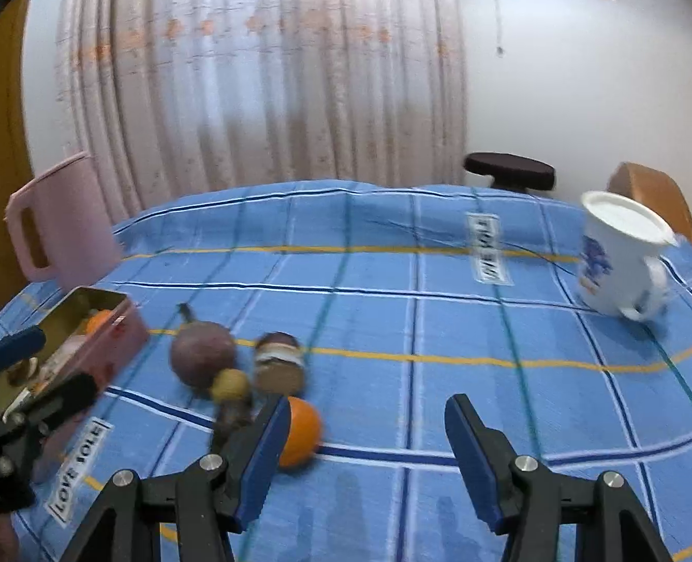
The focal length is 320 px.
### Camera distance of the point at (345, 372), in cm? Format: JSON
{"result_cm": 21.0}

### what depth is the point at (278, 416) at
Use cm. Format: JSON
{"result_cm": 10.0}

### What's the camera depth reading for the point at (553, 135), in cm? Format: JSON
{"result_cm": 175.1}

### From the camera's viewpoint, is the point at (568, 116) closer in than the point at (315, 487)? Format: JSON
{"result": false}

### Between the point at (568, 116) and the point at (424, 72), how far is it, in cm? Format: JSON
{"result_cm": 105.7}

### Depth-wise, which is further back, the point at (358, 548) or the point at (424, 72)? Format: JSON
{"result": "point at (424, 72)"}

